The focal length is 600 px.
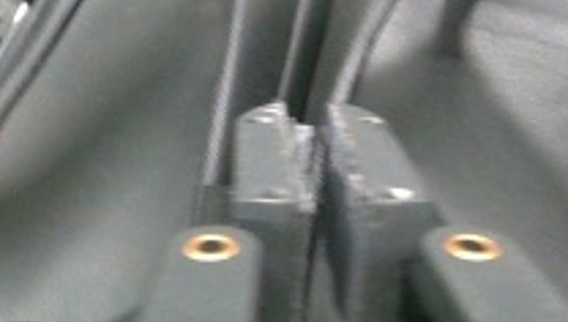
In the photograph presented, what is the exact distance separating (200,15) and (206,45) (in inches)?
0.54

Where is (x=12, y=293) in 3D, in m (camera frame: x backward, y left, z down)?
(-0.164, 0.076, 0.037)

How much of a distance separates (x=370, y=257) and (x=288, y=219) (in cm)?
1.2

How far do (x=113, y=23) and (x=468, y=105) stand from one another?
121 millimetres

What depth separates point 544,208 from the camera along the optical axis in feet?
0.524

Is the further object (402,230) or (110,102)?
(110,102)

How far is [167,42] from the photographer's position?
19.7 centimetres

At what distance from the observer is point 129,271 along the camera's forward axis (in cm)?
16.3

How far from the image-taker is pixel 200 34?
0.197 meters

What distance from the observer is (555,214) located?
0.159 m

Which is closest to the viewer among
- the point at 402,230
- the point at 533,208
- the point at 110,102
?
the point at 402,230

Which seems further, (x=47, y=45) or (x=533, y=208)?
(x=47, y=45)

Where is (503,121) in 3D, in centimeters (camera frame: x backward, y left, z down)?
(-17.2, -6.2, -1.1)

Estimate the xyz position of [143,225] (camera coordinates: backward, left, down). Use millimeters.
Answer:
(-169, 40, 18)

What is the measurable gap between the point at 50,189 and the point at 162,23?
68mm

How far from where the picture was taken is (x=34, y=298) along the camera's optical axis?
0.535 ft

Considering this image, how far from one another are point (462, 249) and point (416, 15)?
130 mm

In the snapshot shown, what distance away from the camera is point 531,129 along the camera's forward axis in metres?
0.169

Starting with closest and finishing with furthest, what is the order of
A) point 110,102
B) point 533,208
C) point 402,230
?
point 402,230 → point 533,208 → point 110,102

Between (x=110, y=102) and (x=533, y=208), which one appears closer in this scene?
(x=533, y=208)

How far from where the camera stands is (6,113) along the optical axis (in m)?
0.183

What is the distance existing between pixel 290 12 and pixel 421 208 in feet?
0.334

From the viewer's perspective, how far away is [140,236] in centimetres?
16.8
